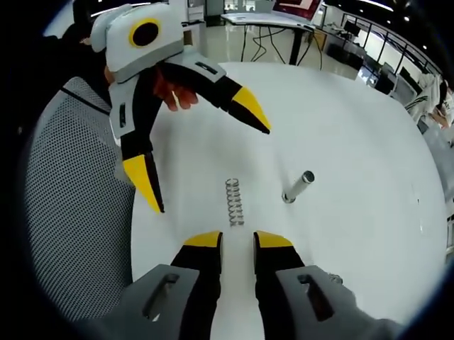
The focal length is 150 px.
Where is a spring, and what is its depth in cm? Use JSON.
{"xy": [232, 183], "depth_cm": 18.0}
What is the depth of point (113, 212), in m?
0.149
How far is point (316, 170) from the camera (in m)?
0.187
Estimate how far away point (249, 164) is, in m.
0.193
